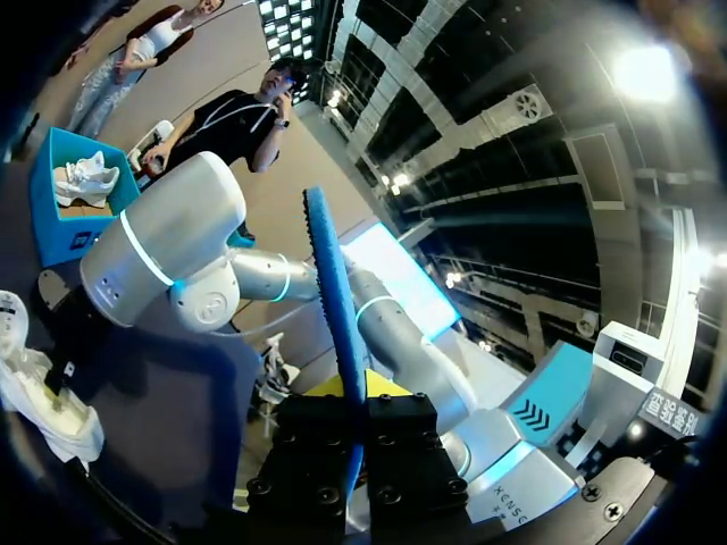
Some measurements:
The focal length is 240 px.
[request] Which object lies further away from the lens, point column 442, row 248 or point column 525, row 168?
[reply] point column 442, row 248
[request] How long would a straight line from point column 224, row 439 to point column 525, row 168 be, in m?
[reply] 4.79
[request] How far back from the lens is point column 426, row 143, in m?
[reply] 4.63
